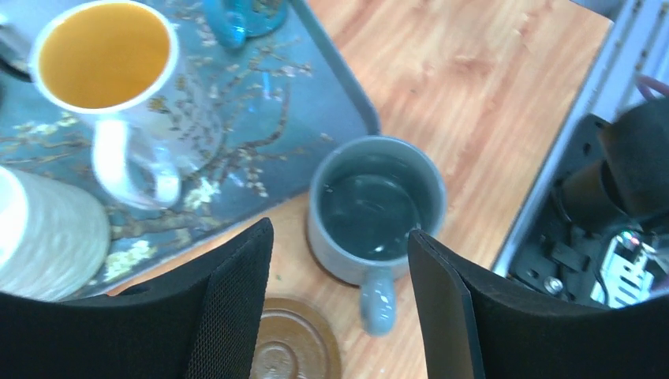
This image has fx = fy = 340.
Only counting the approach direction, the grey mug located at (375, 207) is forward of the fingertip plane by 4.1 inches.
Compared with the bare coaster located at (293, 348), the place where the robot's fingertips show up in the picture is higher.
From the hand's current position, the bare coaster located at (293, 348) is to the left.
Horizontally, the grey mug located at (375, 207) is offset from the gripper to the right.
